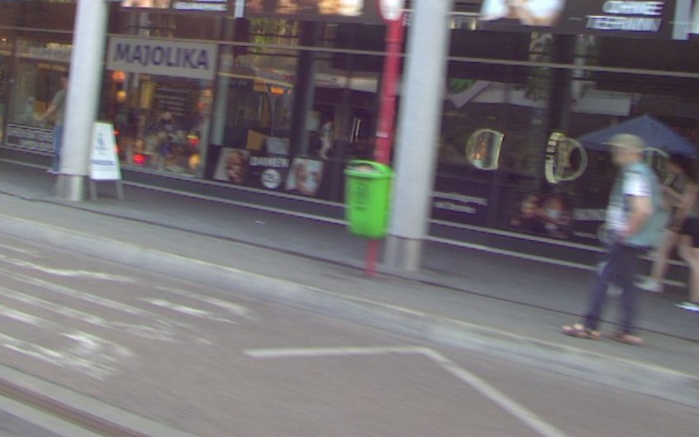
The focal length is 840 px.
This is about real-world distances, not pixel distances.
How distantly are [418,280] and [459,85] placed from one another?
10553 mm

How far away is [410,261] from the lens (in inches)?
365

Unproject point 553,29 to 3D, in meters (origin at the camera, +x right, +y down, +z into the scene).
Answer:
(2.07, -1.86, 8.54)

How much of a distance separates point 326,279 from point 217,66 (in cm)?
721

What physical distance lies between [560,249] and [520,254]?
1.83ft

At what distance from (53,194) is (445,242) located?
5.80 m

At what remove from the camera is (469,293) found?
27.8 ft

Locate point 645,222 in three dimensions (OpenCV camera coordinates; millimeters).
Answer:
(2269, 21, 6622)

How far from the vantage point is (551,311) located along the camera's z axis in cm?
825

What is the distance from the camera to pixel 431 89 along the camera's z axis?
9.12 meters

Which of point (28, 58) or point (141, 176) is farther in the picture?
point (28, 58)

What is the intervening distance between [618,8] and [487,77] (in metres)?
10.3

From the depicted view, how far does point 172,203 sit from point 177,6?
3503 mm

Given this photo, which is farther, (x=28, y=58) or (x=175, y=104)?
(x=175, y=104)

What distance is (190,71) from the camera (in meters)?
14.5

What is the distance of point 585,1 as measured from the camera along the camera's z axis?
838cm

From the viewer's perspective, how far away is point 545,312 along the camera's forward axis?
8.05m

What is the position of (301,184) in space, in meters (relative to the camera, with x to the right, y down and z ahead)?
(-0.79, -0.53, 13.56)

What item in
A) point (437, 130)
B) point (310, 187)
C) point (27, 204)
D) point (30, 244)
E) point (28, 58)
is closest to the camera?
point (30, 244)

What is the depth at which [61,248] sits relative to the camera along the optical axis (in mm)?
8549

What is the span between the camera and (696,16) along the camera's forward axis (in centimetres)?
797

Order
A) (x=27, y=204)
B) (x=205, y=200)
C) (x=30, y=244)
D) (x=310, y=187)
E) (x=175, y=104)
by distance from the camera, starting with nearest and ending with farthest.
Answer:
(x=30, y=244)
(x=27, y=204)
(x=310, y=187)
(x=205, y=200)
(x=175, y=104)

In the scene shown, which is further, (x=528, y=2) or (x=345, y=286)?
(x=528, y=2)
